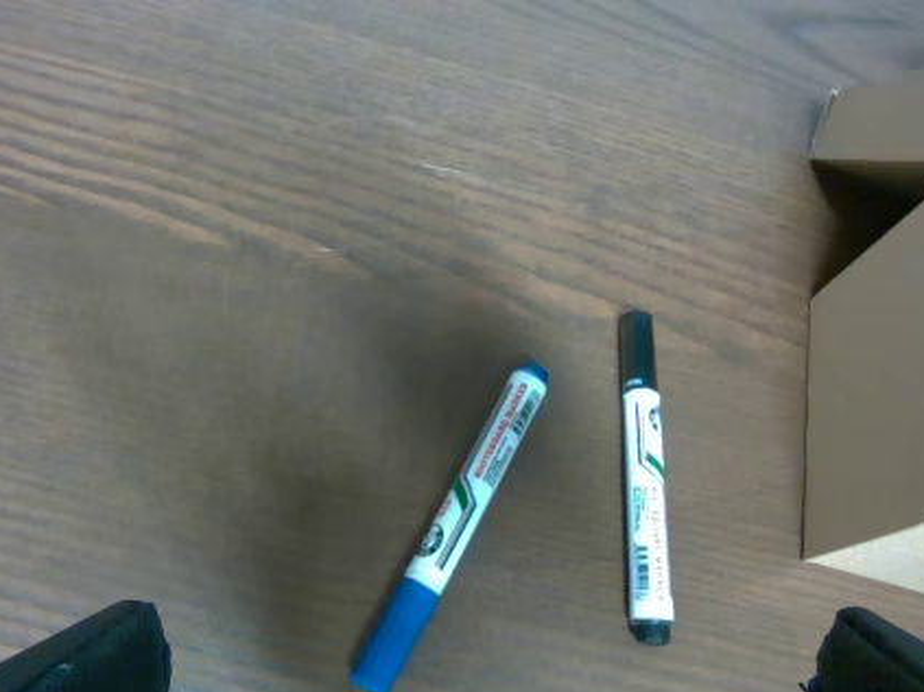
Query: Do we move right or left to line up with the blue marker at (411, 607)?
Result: left
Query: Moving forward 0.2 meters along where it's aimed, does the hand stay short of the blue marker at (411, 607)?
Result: no
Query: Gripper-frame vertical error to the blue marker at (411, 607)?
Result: down: 0.103 meters
